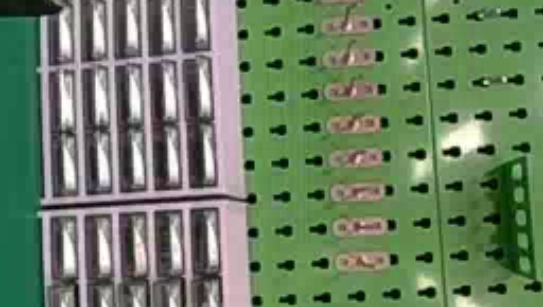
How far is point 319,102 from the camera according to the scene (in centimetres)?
68.2

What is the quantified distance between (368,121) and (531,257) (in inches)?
11.09

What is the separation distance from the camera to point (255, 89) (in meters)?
0.696

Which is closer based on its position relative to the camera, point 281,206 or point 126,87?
point 126,87

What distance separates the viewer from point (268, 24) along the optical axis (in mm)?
708

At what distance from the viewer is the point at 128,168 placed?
0.547 metres

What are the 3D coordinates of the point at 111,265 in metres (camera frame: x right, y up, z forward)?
(-0.183, -0.129, 0.521)

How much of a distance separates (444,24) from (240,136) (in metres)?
0.344

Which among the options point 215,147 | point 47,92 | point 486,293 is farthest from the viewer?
point 486,293

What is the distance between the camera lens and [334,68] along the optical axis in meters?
0.687

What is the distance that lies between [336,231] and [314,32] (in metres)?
0.300

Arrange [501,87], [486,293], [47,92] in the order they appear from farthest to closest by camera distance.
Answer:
[501,87] → [486,293] → [47,92]

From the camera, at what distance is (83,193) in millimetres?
544

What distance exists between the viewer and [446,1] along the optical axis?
68.3 cm

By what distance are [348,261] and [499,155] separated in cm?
26.4

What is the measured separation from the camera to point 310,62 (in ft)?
2.330

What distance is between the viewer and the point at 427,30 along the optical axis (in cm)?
68.0

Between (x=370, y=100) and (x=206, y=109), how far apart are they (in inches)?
10.27

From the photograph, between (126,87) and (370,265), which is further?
(370,265)

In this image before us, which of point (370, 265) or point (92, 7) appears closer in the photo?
point (92, 7)

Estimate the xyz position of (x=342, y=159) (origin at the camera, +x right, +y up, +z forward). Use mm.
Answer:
(104, -10, 666)

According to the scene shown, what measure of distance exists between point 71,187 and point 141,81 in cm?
15.0

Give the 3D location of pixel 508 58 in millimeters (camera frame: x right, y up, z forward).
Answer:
(343, 138, 661)
